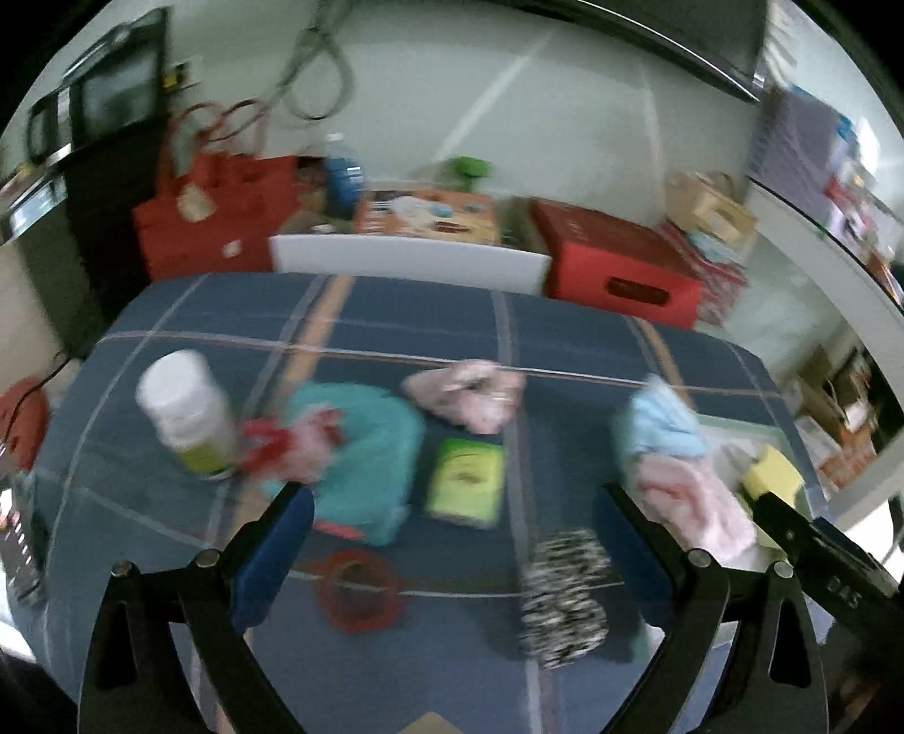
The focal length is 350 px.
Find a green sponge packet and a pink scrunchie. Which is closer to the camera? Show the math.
Green sponge packet: at (466, 480), depth: about 24.3 cm
Pink scrunchie: at (469, 390), depth: about 27.6 cm
Comparison: 24.3 < 27.6
Closer to the camera: green sponge packet
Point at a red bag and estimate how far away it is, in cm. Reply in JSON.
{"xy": [209, 209], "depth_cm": 38.9}
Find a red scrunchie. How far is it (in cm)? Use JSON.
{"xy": [356, 593], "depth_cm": 19.9}
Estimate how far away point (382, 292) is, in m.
0.416
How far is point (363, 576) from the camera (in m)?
0.207
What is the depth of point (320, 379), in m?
0.313
